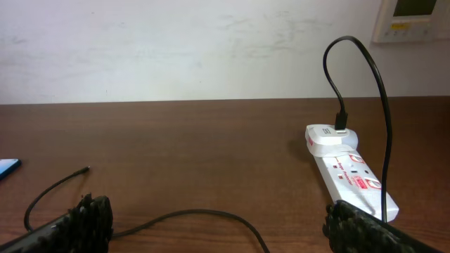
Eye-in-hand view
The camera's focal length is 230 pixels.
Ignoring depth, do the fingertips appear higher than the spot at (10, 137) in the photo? No.
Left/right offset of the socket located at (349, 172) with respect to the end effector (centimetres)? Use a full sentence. Compared with the fingertips, the socket located at (349, 172) sits off to the side by 18 cm right.
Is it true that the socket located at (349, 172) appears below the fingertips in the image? No.
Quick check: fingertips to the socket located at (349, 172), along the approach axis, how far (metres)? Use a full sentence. Looking down the gripper's axis, the fingertips are behind the socket located at (349, 172) by 0.19 m.
